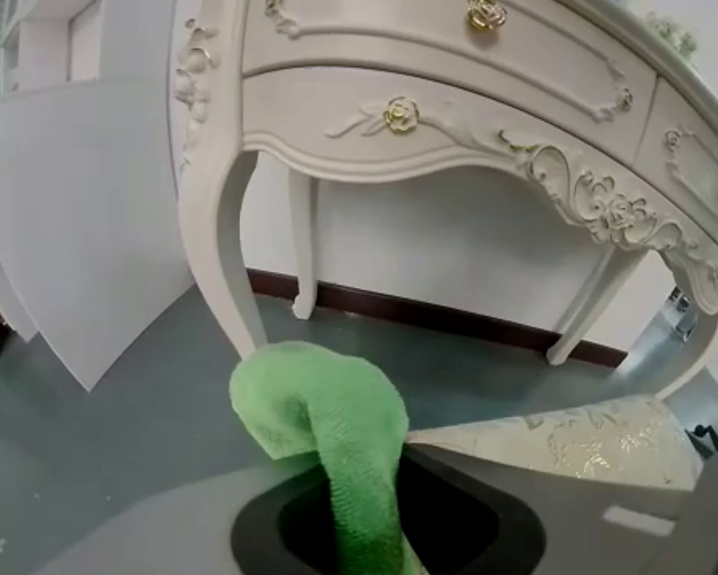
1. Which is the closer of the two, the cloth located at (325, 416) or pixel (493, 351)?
The cloth located at (325, 416)
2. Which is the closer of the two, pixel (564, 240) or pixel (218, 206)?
Pixel (218, 206)
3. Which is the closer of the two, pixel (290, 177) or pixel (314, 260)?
Pixel (290, 177)
